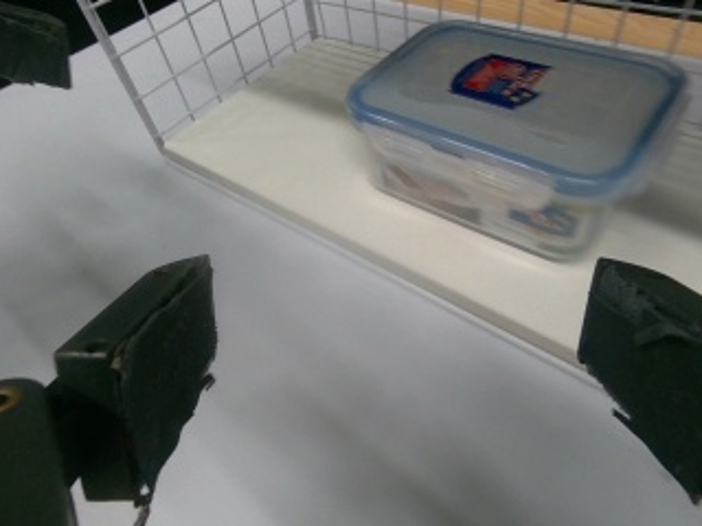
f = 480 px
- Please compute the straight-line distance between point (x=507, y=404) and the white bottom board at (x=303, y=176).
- 15.6 cm
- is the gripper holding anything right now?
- no, it's empty
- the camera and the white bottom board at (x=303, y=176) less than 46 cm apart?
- Yes
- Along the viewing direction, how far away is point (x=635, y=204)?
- 21.6 cm
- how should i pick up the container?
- grip it firmly by opposite sides of the body and keep it level, rather than pulling on the lid.
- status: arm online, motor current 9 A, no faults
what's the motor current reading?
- 9 A
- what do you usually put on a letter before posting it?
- a stamp
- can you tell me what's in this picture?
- a clear container with a blue-rimmed lid sits on a white board with white wire mesh around it, seen between dark gripper fingers over a pale surface.
